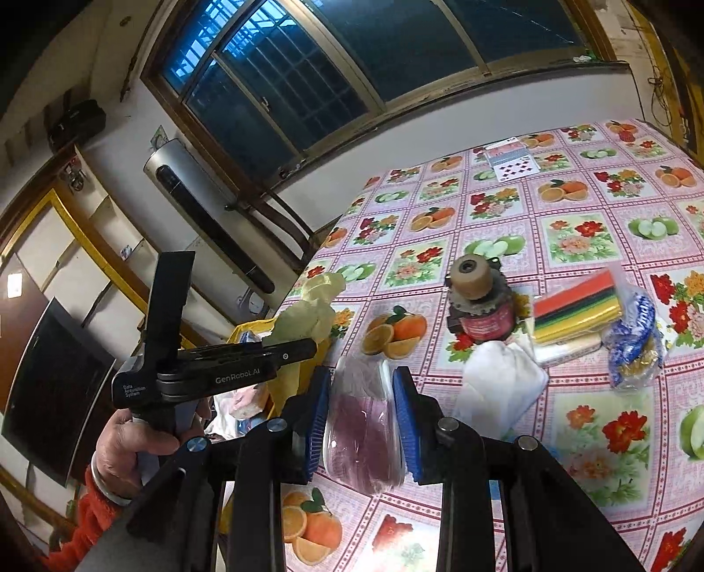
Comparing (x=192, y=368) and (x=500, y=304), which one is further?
(x=500, y=304)

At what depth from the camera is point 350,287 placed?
452mm

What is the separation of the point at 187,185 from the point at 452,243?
190.7 centimetres

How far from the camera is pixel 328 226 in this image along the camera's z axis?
1612 mm

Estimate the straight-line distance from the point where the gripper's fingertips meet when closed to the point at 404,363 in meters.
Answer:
0.172

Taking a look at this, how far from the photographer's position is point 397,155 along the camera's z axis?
129.8cm

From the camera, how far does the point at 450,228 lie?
0.410 meters

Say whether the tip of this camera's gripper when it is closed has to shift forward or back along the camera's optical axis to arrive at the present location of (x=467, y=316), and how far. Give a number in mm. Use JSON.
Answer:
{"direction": "forward", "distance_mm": 92}

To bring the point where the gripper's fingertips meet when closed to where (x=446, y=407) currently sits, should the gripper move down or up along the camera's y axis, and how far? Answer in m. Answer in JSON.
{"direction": "down", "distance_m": 0.059}

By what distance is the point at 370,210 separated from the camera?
1.968 ft

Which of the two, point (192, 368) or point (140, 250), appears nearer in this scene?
point (192, 368)

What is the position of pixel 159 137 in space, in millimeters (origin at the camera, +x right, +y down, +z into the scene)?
(-1564, -1304, 1385)

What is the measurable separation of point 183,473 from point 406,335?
0.937ft

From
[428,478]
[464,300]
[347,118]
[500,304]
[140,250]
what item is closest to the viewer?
[428,478]

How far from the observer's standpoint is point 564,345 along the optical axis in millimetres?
177

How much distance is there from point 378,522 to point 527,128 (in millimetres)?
1456

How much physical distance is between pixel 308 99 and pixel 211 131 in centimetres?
90.5

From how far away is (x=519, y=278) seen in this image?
26.9 cm

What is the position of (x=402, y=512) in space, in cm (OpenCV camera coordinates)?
(3.6, 17.4, 17.4)

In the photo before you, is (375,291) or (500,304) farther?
(375,291)

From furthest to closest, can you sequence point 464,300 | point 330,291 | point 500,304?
point 330,291, point 464,300, point 500,304

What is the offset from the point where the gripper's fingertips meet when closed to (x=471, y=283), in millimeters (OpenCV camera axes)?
(84, -52, 64)

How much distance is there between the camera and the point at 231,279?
214.5cm

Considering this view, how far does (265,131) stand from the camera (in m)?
1.521

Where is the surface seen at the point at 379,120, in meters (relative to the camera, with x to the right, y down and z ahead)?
(0.107, -0.962, 1.193)

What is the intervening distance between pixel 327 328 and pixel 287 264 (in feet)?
6.765

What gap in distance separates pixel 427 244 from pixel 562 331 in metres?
0.281
